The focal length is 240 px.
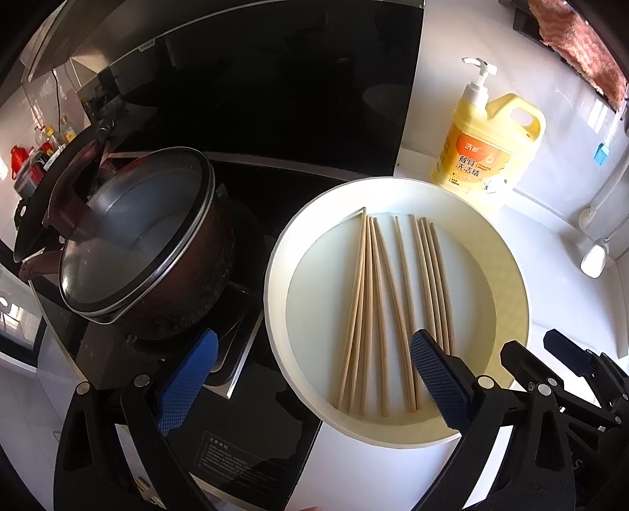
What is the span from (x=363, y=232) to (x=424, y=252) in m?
0.08

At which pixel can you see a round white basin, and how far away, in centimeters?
(507, 267), 22.3 centimeters

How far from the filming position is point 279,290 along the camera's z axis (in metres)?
0.24

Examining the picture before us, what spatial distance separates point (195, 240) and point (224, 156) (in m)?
0.35

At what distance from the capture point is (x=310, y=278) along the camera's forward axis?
10.63 inches

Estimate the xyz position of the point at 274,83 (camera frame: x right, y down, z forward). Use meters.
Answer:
(-0.057, -0.258, 0.272)

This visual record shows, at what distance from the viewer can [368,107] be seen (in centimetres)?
26.7

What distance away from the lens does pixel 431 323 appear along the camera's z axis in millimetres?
237

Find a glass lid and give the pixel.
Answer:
[133,244]

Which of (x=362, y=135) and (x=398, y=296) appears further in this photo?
(x=362, y=135)

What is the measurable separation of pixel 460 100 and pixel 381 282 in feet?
0.86

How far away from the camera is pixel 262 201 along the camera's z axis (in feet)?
1.19

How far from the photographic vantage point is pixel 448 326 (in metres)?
0.23

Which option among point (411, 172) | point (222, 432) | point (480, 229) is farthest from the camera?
point (411, 172)

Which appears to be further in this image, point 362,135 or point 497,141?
point 362,135

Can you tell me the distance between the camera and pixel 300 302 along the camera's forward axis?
256mm

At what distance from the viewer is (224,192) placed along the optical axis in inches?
12.31

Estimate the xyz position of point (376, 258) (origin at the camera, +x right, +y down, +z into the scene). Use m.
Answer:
(0.072, -0.006, 0.275)

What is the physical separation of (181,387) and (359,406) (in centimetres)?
18.6
